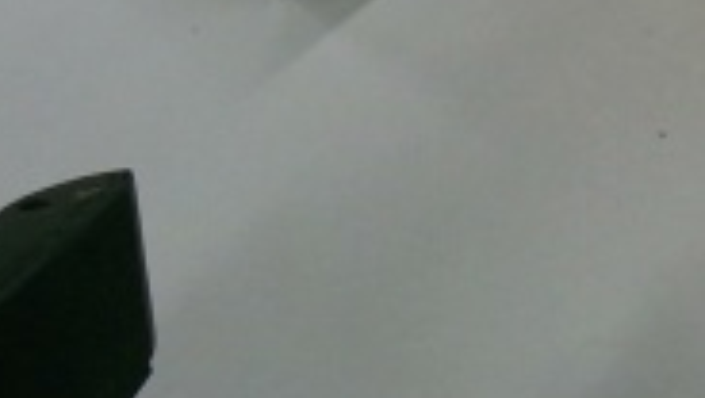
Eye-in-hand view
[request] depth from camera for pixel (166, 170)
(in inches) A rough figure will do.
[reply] Around 9in
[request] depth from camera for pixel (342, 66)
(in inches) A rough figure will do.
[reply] Around 9in
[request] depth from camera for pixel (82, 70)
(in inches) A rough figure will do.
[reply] Around 10in
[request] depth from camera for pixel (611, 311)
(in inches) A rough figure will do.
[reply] Around 7in
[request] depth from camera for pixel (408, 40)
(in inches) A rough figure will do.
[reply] Around 9in
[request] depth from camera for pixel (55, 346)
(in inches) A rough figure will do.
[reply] Around 3in
